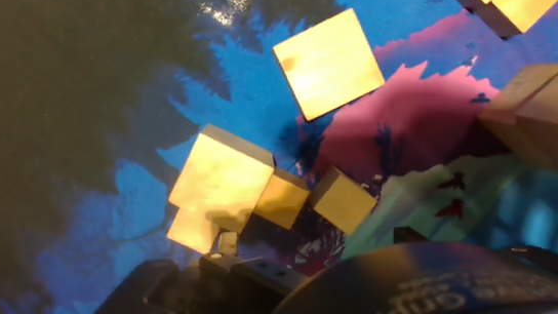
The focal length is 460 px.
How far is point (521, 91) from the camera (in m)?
0.29
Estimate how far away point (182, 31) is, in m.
0.32
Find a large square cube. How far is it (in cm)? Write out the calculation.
Position in the image: (329, 64)
Edges: (288, 84), (369, 45)
Span in the image = √((369 - 288)² + (84 - 45)²) = 90 px
Actual span ≈ 5.2 cm
Distance = focal length · actual span / span in the image = 460 · 5.2 / 90 = 26.6 cm
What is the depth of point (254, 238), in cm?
33.7
